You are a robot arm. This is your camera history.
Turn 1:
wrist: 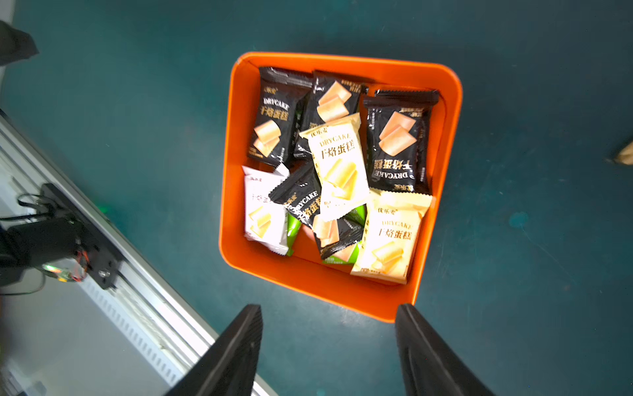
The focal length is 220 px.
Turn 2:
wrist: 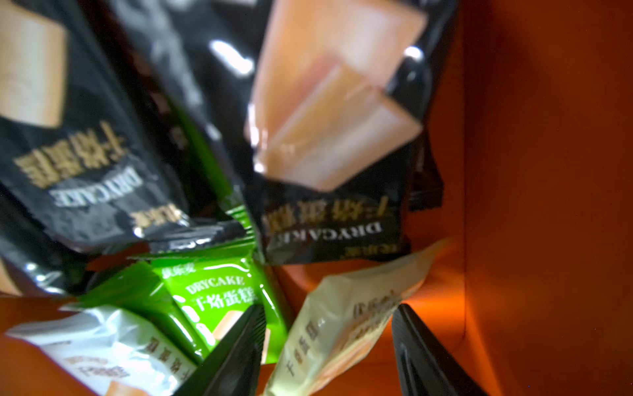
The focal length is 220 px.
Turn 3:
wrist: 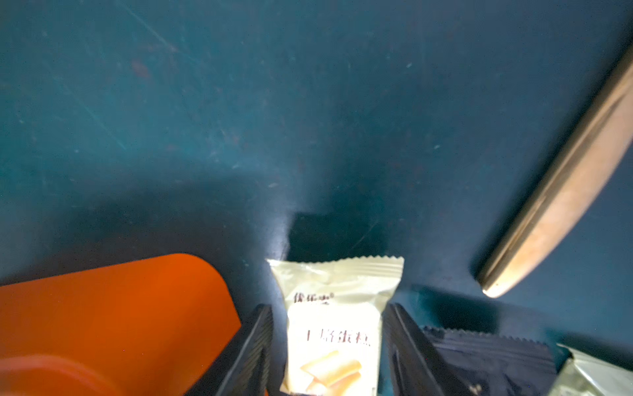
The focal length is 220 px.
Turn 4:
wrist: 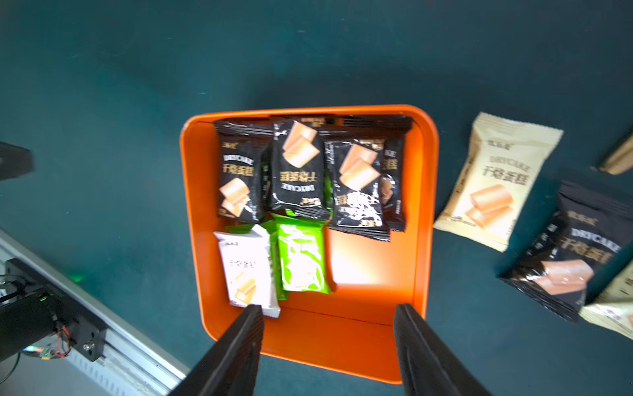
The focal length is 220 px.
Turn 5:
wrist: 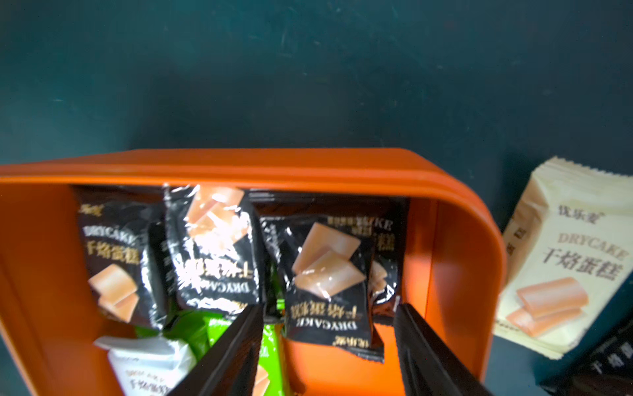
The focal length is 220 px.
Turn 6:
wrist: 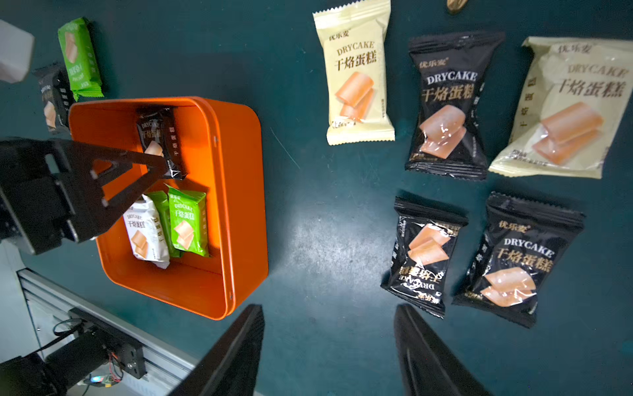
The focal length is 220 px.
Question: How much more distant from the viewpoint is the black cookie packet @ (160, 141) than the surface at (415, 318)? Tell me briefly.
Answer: Estimated 16.5 centimeters.

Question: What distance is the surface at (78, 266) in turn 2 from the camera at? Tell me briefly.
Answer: Approximately 7.5 centimeters.

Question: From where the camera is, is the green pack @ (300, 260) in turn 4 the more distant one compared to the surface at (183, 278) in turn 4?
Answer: No

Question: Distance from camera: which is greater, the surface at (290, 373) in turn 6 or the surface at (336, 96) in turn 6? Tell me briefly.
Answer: That would be the surface at (290, 373) in turn 6.

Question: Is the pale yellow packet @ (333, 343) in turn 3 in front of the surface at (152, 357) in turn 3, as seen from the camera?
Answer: No

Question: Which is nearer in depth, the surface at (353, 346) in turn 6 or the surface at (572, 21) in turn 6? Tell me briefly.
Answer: I'd say the surface at (572, 21) in turn 6.

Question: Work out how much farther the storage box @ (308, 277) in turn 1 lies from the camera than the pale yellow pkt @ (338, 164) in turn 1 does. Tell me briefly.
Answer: My estimate is 3.5 centimeters.

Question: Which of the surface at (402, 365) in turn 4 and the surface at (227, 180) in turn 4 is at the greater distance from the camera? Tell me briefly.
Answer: The farther one is the surface at (227, 180) in turn 4.

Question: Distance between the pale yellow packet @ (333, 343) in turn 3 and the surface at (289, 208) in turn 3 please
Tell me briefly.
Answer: Around 5.8 centimeters.

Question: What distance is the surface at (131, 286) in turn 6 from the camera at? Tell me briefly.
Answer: It's roughly 24.7 centimeters from the lens.

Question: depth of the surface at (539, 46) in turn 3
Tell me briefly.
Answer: The surface at (539, 46) in turn 3 sits about 7.7 centimeters away.

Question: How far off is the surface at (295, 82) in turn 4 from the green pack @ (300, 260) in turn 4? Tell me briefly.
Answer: 15.5 centimeters

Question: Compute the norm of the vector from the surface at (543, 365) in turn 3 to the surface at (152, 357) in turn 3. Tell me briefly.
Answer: Just about 14.8 centimeters.

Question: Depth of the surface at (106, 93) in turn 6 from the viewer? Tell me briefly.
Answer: Maybe 29.2 centimeters.

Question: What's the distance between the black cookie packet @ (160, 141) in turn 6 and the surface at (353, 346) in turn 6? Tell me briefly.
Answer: Straight line: 29.4 centimeters.

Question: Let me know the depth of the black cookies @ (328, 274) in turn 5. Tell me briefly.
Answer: 9.0 centimeters or so.

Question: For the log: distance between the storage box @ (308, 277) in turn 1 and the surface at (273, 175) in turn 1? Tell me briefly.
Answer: Roughly 10.1 centimeters.

